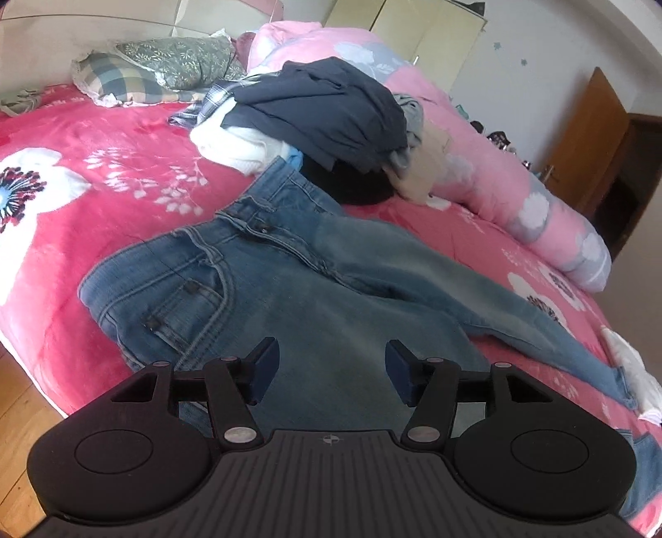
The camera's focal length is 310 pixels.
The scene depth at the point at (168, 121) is 0.517 m.
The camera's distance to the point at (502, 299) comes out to 0.453 m.
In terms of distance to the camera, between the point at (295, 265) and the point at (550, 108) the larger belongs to the point at (550, 108).
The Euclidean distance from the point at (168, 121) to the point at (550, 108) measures 2.879 m.
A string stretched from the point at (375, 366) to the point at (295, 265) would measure 0.118 m.
